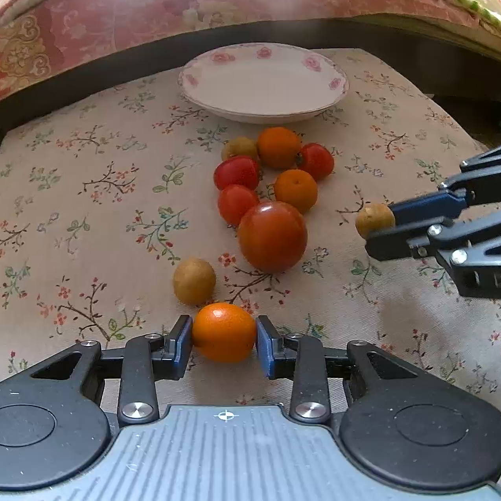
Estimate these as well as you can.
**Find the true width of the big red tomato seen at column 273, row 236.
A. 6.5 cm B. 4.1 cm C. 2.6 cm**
B

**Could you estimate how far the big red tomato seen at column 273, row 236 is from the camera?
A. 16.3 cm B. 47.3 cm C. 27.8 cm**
A

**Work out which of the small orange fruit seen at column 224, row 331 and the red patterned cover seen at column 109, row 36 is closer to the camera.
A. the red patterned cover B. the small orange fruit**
B

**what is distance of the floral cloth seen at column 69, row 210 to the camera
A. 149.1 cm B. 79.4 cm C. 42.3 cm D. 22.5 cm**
D

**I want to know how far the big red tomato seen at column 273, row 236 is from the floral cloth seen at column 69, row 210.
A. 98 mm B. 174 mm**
B

